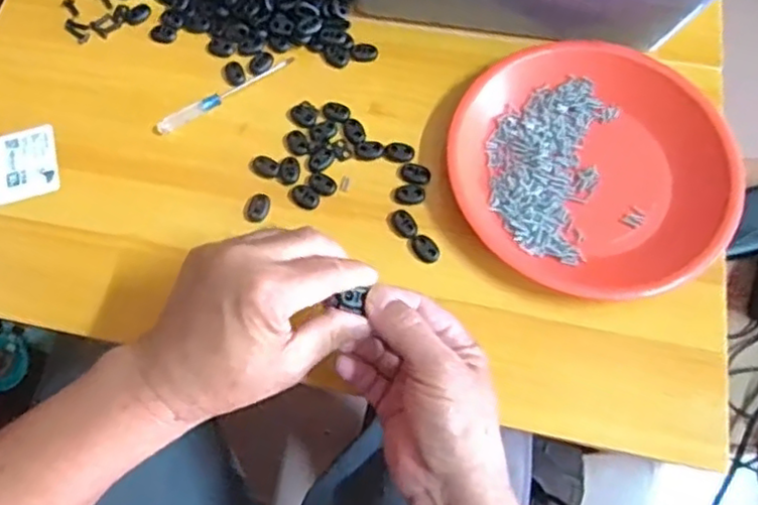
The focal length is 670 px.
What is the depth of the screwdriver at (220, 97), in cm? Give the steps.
Edges: (155, 131), (293, 58)
Actual span across the line of sight ~ 12.4 cm
Span in the image = sqrt((293 - 155)**2 + (131 - 58)**2) = 156 px
Distance = focal length * actual span / span in the image = 670 * 12.4 / 156 = 53.3 cm
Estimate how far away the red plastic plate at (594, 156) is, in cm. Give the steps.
Edges: (446, 170), (744, 170)
Actual span across the line of sight ~ 21.1 cm
Span in the image = 744 - 446 = 298 px
Distance = focal length * actual span / span in the image = 670 * 21.1 / 298 = 47.4 cm
